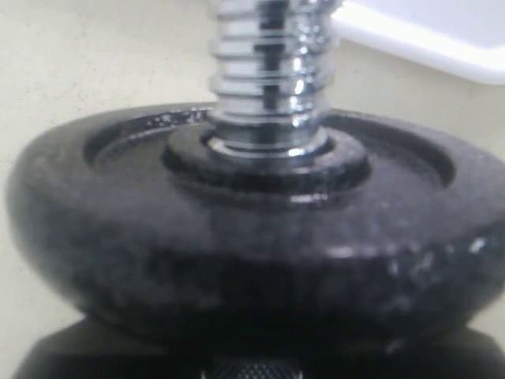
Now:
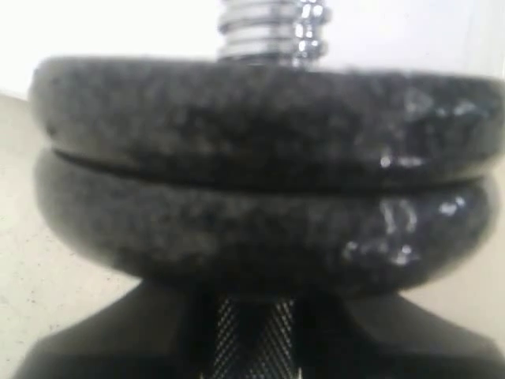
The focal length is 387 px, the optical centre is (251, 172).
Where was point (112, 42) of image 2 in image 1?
out of view
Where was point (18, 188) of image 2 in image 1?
[41, 43]
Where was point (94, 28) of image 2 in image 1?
out of view
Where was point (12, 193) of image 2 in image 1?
[34, 49]
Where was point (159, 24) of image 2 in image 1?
out of view
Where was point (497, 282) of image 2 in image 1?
out of view
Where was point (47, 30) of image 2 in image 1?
out of view
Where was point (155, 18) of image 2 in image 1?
out of view
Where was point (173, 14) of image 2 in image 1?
out of view
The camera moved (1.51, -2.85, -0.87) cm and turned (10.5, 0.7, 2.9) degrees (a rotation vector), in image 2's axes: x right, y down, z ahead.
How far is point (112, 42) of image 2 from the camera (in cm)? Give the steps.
In image 1: out of view, so can't triangulate
Depth ~ 21.8 cm
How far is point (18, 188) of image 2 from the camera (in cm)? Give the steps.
In image 1: (41, 43)
Lens distortion: small
Without the rotation = (41, 43) rotated by (-10.5, -0.7, -2.9) degrees = (39, 128)
Disparity in y = 128 - 188 = -60 px
Pixels from centre = 128 - 172 = -44 px
Depth = (focal length * move down - pixels from centre * move ahead) / disparity = (387 * (-2.85) - (-44) * (-0.87)) / (-60) = (-1102.95 - 38.28) / (-60) = -1141.23 / (-60) = 19.0 cm
